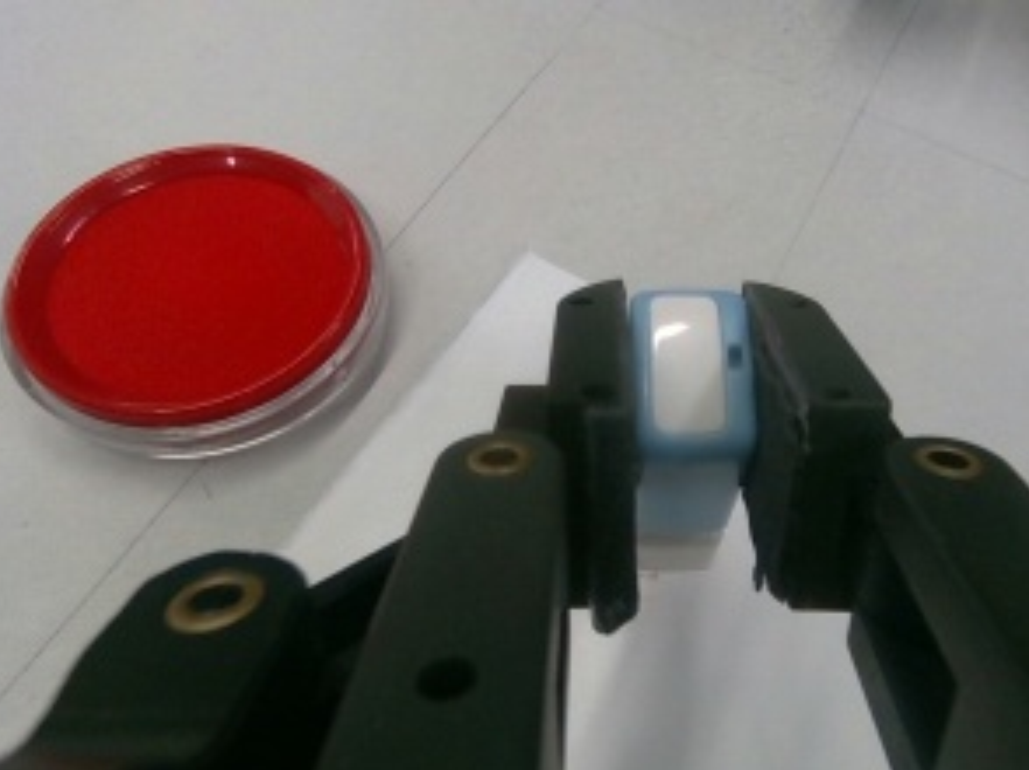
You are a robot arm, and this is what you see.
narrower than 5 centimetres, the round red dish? no
